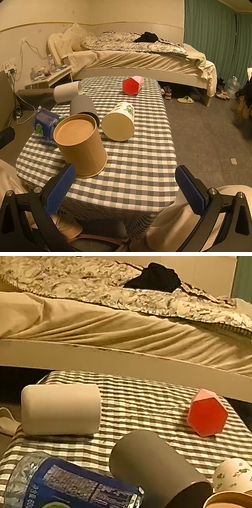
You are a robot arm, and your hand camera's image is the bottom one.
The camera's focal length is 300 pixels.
Prompt: The white printed cup at pixel <242, 479>: more than 2 feet from the lens or not? (yes/no)
Response: No

Prompt: Give the depth of the spot at <136, 321> relative to the camera. Reply in plain English.
Response: The spot at <136, 321> lies at roughly 4.5 feet from the camera.

Prompt: camera to the bed at pixel <128, 334> distance pls
Reply in plain English.
Response: From the lens, the bed at pixel <128, 334> is about 4.5 feet away.

Prompt: please estimate depth for the red cup at pixel <208, 412>
Reply in plain English.
Response: The camera depth at the red cup at pixel <208, 412> is 1.5 feet.

Prompt: Is the spot at <77, 458> set back farther from the camera than the grey cup at pixel <160, 482>? (yes/no)
Response: Yes

Prompt: Work out how far the spot at <204, 320> is from the camera's viewpoint. Reply in plain English.
Response: From the viewpoint of this photo, the spot at <204, 320> is 4.5 feet away.

Prompt: Which has the larger depth value, the spot at <52, 394> or the spot at <247, 325>? Reply in plain English.
Response: Comparing the spot at <52, 394> with the spot at <247, 325>, the object at greater depth is the spot at <247, 325>.

Prompt: Please verify whether the lens is less than 11 feet from the spot at <189, 366>. (yes/no)
Response: Yes

